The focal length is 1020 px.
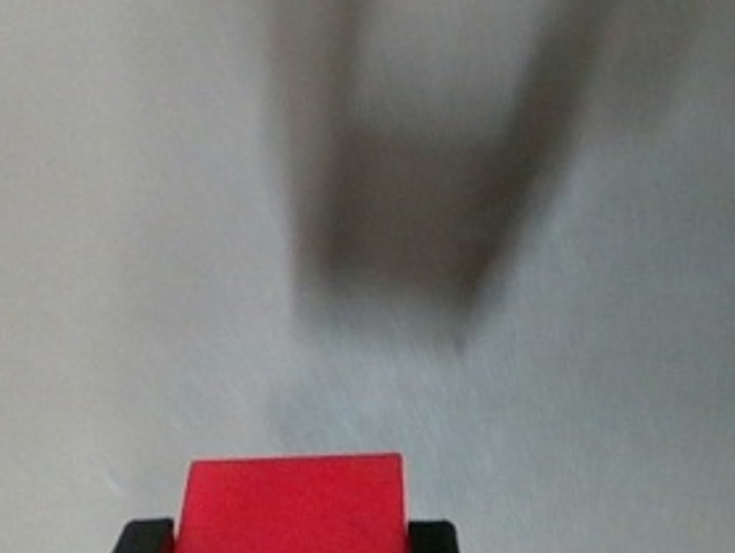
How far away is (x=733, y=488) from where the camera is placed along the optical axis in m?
0.217

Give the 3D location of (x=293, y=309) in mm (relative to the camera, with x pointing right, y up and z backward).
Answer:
(-15, -6, -210)

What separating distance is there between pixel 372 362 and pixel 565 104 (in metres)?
0.070

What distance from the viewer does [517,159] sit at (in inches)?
7.18

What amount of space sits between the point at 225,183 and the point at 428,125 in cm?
4.2

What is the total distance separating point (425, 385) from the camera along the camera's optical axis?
0.706 ft

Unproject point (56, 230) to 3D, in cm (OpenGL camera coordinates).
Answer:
(-6.4, 1.0, -20.9)

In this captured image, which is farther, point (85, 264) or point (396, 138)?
point (85, 264)

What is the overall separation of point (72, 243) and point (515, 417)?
99 mm

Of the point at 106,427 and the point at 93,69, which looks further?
the point at 106,427

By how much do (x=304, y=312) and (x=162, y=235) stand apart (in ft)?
0.107

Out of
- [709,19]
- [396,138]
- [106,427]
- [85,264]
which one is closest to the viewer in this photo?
[709,19]

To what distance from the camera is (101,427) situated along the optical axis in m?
0.238

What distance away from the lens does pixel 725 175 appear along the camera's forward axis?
0.583 ft

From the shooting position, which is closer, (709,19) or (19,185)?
(709,19)

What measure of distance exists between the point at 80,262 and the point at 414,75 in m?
0.083

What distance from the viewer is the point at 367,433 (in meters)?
0.225

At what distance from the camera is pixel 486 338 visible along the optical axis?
0.674ft

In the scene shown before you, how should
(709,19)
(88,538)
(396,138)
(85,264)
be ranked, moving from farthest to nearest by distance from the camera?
(88,538) → (85,264) → (396,138) → (709,19)

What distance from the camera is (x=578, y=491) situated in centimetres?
22.4

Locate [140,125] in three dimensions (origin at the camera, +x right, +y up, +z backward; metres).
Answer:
(-0.043, 0.029, -0.191)

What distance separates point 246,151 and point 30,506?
122 mm

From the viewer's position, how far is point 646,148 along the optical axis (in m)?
0.177
